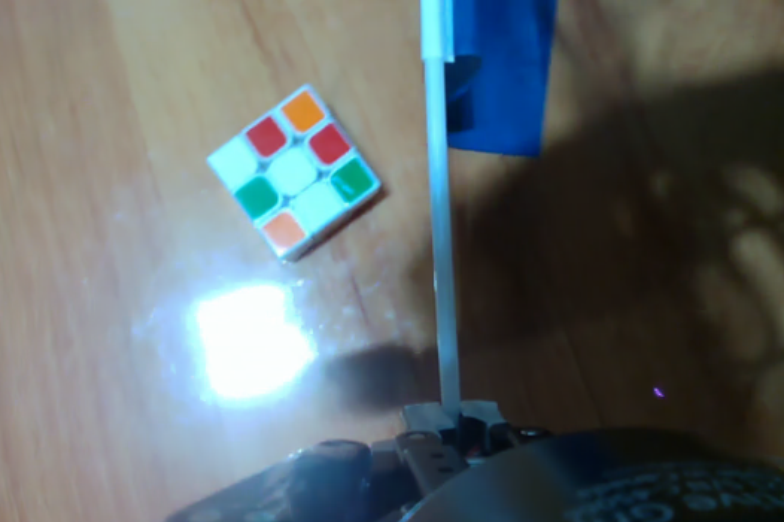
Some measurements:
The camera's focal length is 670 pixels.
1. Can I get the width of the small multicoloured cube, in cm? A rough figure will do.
5 centimetres.
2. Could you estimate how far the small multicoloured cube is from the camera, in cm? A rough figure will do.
29 centimetres.
